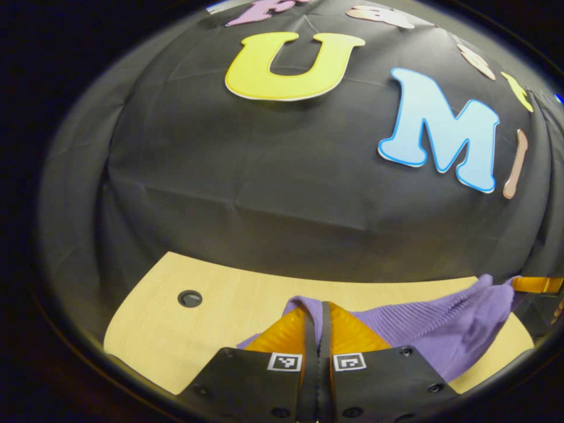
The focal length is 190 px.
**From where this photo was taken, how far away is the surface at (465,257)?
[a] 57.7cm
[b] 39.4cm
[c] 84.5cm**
b

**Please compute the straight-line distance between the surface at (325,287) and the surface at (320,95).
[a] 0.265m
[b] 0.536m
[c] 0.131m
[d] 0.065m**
b

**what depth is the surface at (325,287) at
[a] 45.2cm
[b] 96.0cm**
a

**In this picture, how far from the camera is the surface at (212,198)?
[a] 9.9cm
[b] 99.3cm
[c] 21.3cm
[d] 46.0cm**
d

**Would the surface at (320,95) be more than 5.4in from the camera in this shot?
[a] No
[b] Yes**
b

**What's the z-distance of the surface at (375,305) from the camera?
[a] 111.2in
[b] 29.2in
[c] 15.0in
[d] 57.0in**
c

